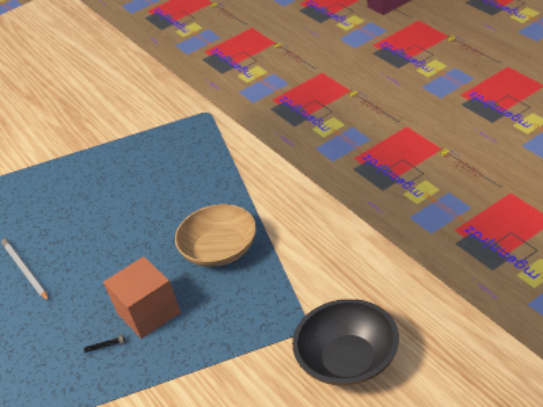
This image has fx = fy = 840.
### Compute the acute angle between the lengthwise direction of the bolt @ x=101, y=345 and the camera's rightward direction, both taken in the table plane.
12°

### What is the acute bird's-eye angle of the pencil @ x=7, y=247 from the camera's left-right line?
55°

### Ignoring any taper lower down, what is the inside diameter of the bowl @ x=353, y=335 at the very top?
8.4 cm

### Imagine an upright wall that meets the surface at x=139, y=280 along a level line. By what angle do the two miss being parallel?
90°

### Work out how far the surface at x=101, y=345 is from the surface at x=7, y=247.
19.5 cm

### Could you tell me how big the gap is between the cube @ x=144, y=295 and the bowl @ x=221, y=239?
3.6 cm

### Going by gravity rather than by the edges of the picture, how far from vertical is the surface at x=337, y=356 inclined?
90°

